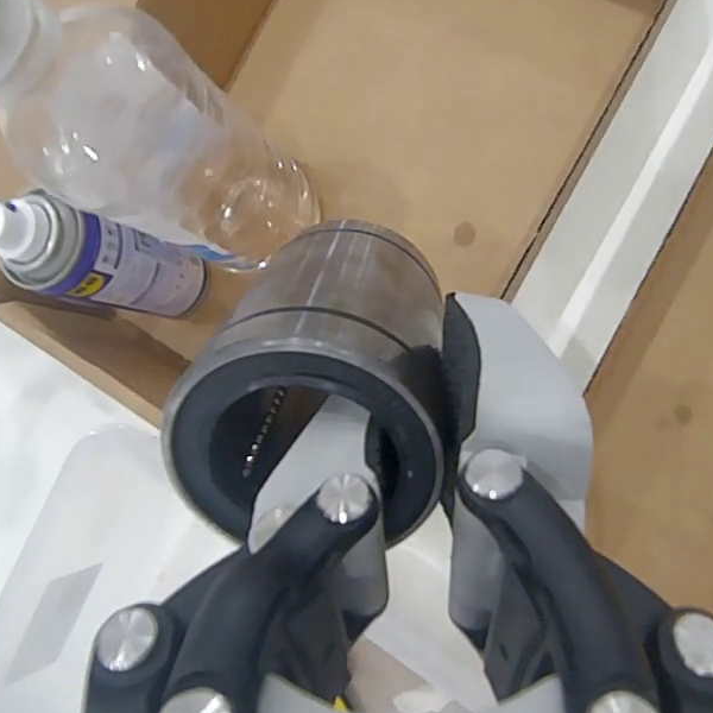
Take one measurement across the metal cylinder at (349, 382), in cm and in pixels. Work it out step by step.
Actual span ≈ 4.9 cm
Edges: (181, 377), (447, 385)
Span in pixels = √((447 - 181)² + (385 - 377)²) = 266 px
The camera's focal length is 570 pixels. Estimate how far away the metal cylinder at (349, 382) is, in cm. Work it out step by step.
Distance = focal length · actual span / span in pixels = 570 · 4.9 / 266 = 10.5 cm
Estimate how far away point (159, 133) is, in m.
0.175
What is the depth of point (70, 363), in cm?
25.0
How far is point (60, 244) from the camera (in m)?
0.219
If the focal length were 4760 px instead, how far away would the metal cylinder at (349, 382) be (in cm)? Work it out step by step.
Distance = focal length · actual span / span in pixels = 4760 · 4.9 / 266 = 87.7 cm
